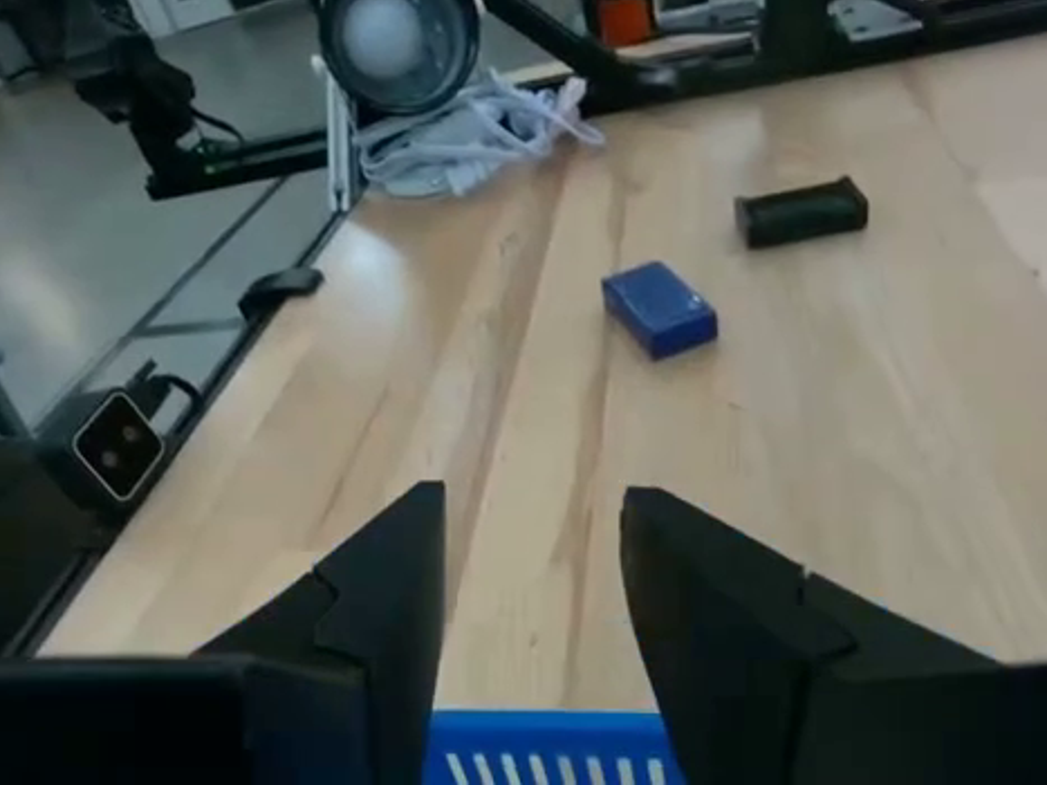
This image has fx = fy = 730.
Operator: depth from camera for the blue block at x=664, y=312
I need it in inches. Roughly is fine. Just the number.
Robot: 14
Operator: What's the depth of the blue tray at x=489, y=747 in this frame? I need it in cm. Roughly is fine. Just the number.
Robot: 17
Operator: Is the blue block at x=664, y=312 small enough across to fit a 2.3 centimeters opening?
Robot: No.
